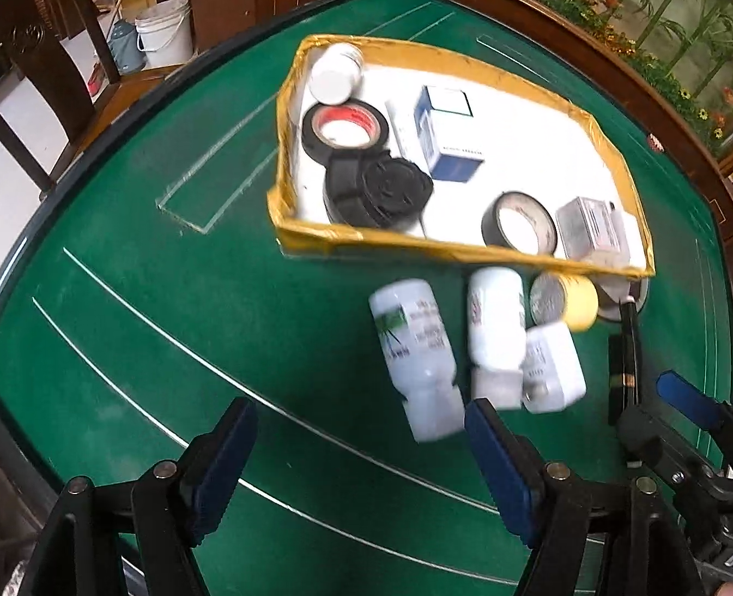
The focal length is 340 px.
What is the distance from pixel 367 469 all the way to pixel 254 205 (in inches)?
6.91

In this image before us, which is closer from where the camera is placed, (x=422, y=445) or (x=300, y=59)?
(x=422, y=445)

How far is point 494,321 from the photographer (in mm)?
172

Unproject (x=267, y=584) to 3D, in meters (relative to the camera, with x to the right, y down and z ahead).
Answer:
(-0.055, 0.158, 0.128)

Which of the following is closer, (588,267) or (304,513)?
(304,513)

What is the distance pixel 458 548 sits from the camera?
15.3 centimetres

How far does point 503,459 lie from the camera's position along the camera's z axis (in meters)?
0.078

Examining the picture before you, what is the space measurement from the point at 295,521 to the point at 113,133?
1.047 feet

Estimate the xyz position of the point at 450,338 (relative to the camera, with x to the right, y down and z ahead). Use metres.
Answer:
(0.051, 0.024, 0.197)

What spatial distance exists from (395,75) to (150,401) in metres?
0.304

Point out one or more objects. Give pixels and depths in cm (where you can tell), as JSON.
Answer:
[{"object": "yellow-rimmed tray", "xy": [312, 233], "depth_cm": 15.4}, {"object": "white bucket", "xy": [165, 34]}, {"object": "white bottle", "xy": [337, 72], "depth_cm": 18.8}]

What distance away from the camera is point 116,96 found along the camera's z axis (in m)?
0.545

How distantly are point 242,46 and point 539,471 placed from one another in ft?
1.336

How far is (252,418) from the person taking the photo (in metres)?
0.100

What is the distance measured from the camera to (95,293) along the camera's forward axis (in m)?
0.165

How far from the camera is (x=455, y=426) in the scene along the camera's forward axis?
0.499 ft

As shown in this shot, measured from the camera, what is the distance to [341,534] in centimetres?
14.8

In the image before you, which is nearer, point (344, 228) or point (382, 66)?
point (344, 228)
